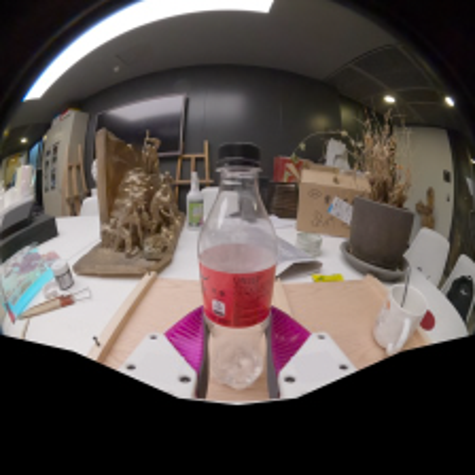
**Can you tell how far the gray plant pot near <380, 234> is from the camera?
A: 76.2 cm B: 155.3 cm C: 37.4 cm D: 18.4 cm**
C

